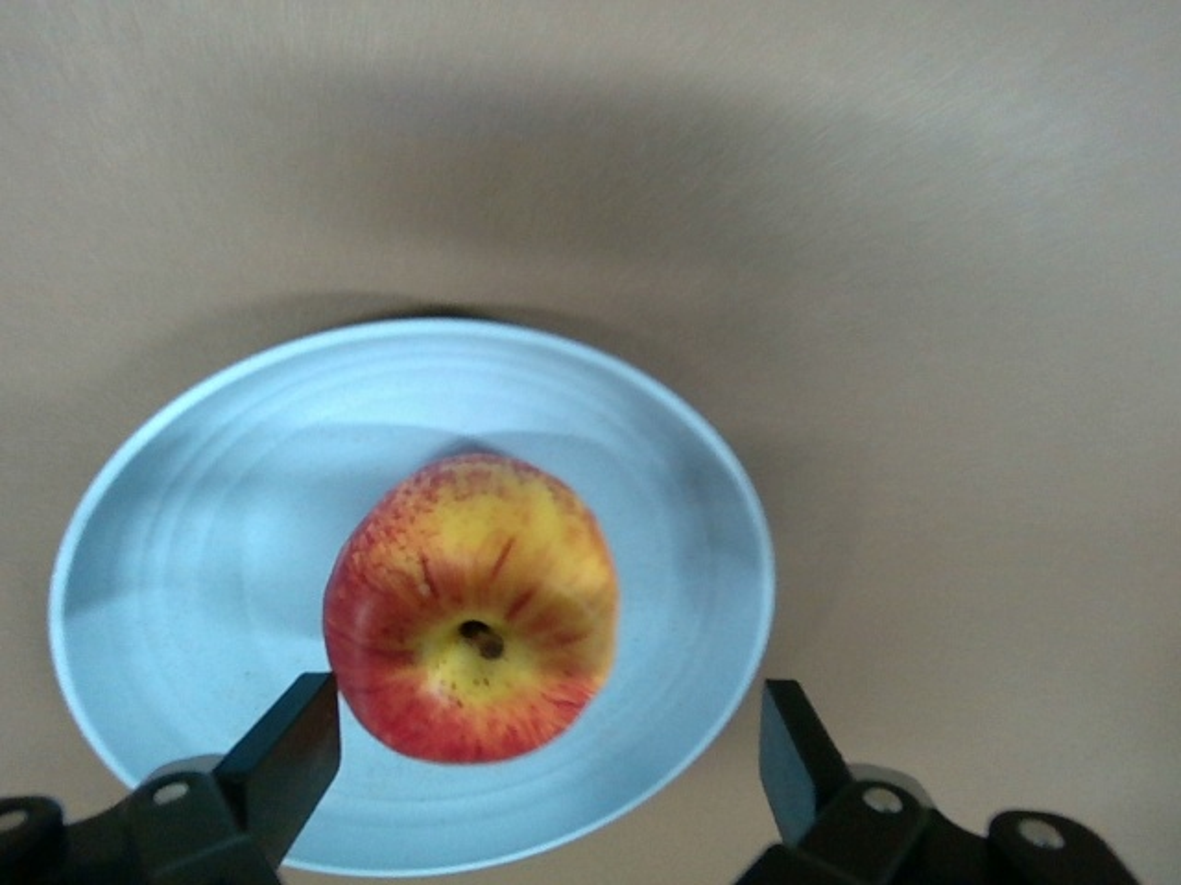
Q1. Judging by the image, how wide do you think the small red-and-yellow apple is (m)? Just the number.
A1. 0.070

Q2. Where along the depth axis is the small red-and-yellow apple, counting from the camera (m)? Just the number.
A2. 0.162

Q3. How much is the distance from the plate at [207, 533] to the small red-and-yellow apple at [473, 594] (m)? Just the number.
A3. 0.084

